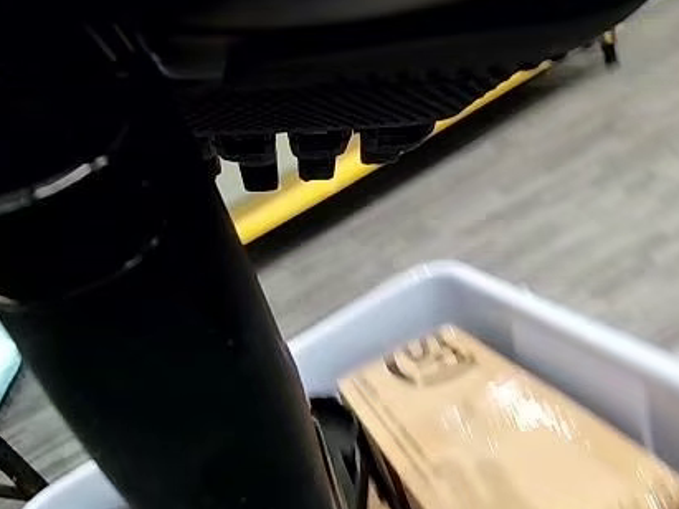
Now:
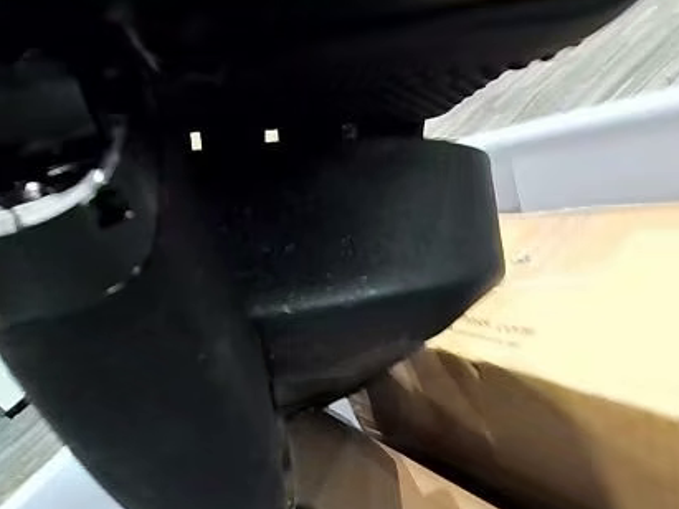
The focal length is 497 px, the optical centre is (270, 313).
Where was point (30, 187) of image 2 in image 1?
moved
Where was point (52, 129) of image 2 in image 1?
on the gripper
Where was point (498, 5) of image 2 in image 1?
on the gripper
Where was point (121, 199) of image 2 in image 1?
on the gripper
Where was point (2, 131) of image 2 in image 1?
on the gripper
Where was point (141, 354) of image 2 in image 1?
on the gripper
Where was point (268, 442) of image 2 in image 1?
on the gripper
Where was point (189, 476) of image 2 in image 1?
on the gripper
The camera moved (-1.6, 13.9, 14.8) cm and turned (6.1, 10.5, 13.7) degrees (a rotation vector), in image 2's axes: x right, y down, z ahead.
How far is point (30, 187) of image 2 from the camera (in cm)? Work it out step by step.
In image 1: it moved, so can't triangulate
Depth by eye ≈ 5.3 cm
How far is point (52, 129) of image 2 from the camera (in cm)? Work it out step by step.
In image 1: it moves with the camera, so can't triangulate
Depth by eye ≈ 5.5 cm
